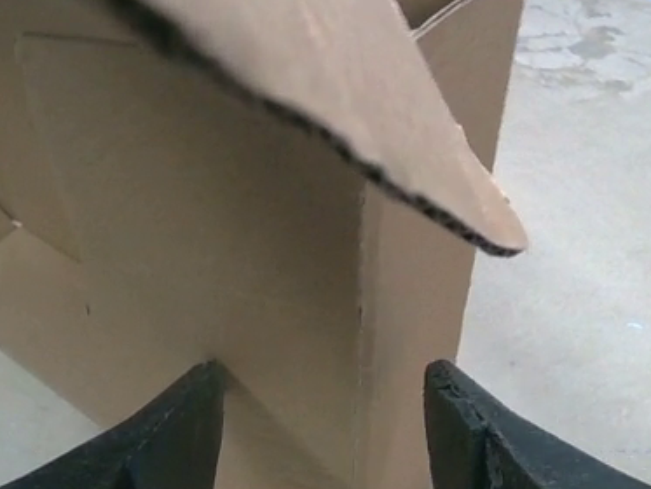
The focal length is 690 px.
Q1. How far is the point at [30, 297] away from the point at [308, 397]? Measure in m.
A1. Around 0.222 meters.

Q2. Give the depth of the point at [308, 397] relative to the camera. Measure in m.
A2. Around 0.141 meters.

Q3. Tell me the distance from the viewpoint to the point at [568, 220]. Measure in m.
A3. Around 0.342 meters.

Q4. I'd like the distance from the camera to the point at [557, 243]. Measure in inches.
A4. Around 13.0 inches.

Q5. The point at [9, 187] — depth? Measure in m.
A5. Around 0.329 meters.

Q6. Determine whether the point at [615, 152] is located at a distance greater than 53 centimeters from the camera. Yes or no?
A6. No.

